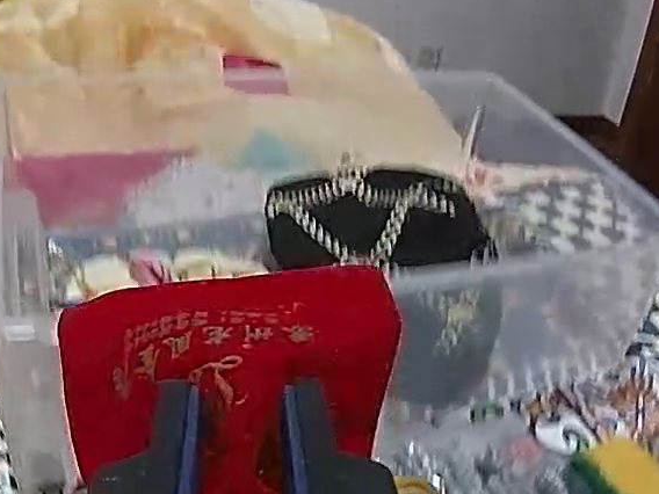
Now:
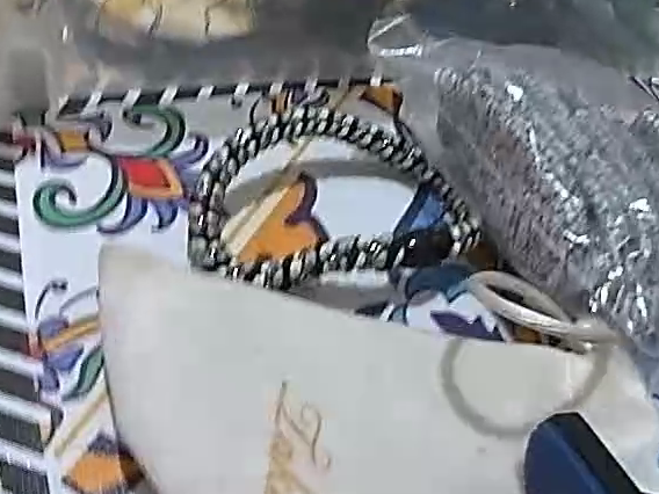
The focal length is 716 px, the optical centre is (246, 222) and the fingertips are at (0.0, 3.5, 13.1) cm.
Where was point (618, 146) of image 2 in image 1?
out of view
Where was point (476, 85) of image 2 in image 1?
[409, 469]
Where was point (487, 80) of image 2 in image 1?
[418, 464]
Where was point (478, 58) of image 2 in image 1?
[412, 446]
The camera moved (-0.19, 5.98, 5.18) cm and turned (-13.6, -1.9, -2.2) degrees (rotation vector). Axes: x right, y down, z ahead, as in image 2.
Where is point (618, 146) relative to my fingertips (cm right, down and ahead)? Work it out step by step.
Same point in image 1: out of view, so can't triangulate
Depth by eye ~ 14.5 cm
Right of the camera ~ 8.4 cm
Down from the camera ~ -1.7 cm
From the fingertips = (right, down, depth) - fingertips = (8.4, -1.7, 14.5) - (0.0, 3.5, 13.1) = (8.4, -5.2, 1.4) cm
Between the fingers? no
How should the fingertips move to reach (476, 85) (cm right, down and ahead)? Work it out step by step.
Same point in image 1: (409, 469)
Lens distortion: too large to triangulate
Depth by eye ~ 15.4 cm
Right of the camera ~ 5.2 cm
Down from the camera ~ -3.1 cm
From the fingertips = (right, down, depth) - fingertips = (5.2, -3.1, 15.4) - (0.0, 3.5, 13.1) = (5.2, -6.6, 2.3) cm
Between the fingers? no
